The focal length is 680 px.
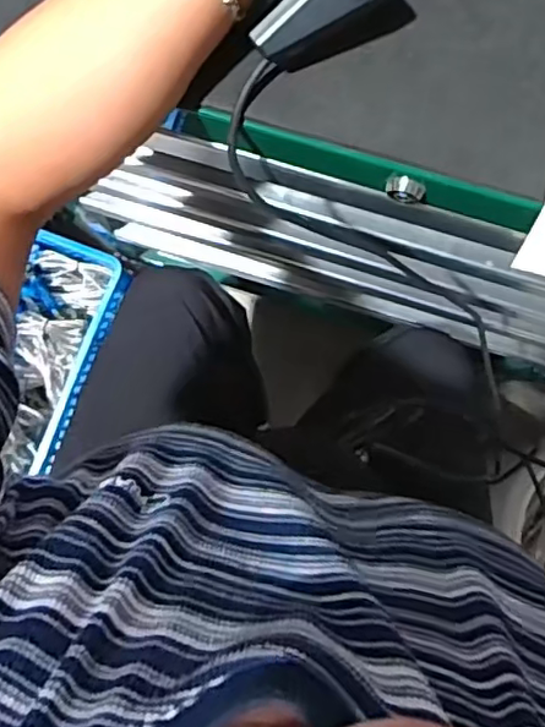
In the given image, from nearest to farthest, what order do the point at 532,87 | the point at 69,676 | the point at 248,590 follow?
the point at 69,676
the point at 248,590
the point at 532,87

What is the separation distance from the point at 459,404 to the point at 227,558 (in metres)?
0.404

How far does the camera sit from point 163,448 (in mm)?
341

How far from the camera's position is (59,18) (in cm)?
27.4

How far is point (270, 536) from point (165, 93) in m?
0.201

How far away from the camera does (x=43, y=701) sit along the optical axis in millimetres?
221

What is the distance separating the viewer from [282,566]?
0.298 metres

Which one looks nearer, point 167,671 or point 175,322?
point 167,671

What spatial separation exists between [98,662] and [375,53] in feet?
0.953

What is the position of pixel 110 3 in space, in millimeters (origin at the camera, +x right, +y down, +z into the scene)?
(-72, -161, 274)

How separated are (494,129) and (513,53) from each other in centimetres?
4.8

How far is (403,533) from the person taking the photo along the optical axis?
353 millimetres

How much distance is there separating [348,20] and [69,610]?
0.268m

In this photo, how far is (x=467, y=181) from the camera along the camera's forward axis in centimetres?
33.6

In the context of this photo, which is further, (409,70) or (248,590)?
(409,70)

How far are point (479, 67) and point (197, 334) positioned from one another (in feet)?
1.405

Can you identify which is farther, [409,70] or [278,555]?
[409,70]

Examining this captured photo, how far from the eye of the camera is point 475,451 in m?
0.698

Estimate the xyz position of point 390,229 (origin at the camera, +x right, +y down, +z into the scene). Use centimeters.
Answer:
(8.5, -10.0, 48.0)

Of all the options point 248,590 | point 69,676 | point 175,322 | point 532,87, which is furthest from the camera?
point 175,322

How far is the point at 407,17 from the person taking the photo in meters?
0.337

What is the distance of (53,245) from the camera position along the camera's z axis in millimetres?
1022

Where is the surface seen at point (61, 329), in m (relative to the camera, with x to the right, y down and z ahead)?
(-0.305, -0.061, 1.012)
